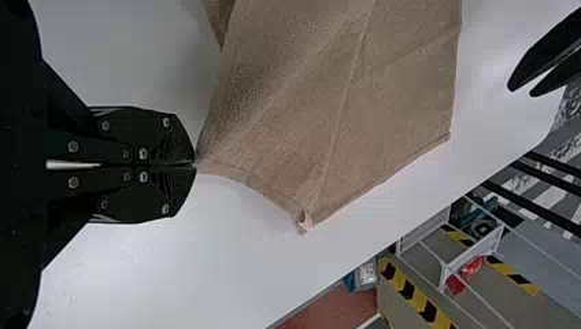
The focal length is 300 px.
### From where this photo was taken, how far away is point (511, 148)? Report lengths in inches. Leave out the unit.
27.3

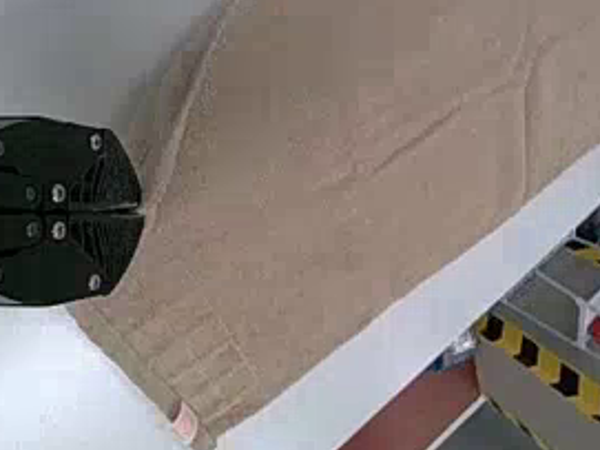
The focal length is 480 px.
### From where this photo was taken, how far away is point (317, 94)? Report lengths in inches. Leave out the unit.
12.5

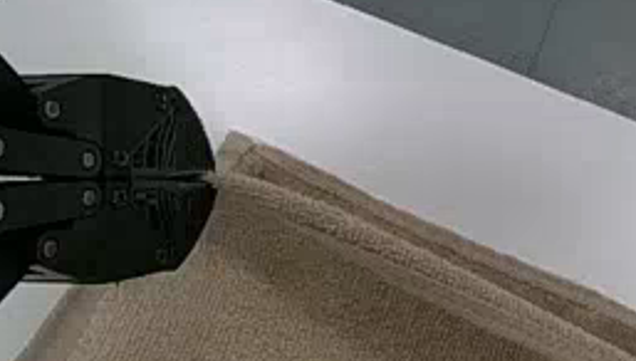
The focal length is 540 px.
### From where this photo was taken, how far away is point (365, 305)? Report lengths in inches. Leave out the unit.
9.6

